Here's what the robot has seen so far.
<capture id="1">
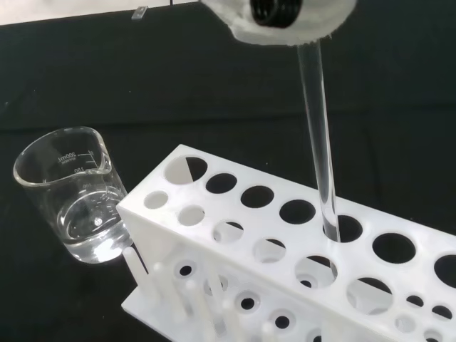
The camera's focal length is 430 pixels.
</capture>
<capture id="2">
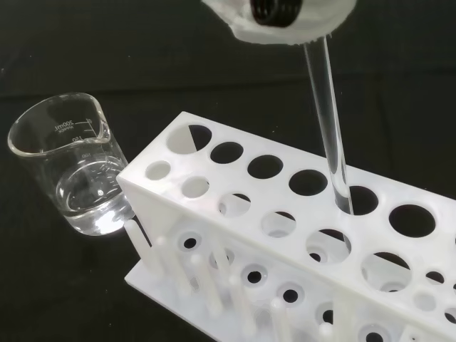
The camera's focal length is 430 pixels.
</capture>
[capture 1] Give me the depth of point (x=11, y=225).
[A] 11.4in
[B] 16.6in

B

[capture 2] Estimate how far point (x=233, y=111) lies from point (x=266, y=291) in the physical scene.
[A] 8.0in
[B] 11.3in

A

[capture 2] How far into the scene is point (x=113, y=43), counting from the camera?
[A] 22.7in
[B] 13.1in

A

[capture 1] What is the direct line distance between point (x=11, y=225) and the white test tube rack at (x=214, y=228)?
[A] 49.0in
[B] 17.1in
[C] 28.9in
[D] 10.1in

D

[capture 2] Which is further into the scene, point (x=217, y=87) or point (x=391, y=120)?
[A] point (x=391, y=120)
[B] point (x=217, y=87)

B

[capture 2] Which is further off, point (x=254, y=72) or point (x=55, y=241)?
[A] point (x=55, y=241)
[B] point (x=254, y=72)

B

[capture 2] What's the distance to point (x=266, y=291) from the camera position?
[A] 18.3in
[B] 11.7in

B

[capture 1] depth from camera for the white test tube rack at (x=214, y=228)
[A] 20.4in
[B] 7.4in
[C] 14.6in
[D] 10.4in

D

